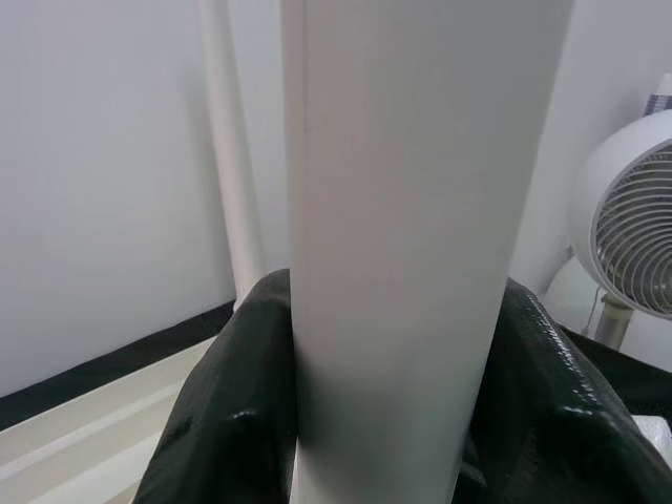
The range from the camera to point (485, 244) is six centimetres.
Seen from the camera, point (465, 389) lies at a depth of seven centimetres.
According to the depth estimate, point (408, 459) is seven centimetres from the camera.
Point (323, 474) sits eight centimetres from the camera.
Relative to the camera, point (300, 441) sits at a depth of eight centimetres.
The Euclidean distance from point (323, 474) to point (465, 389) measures three centimetres.
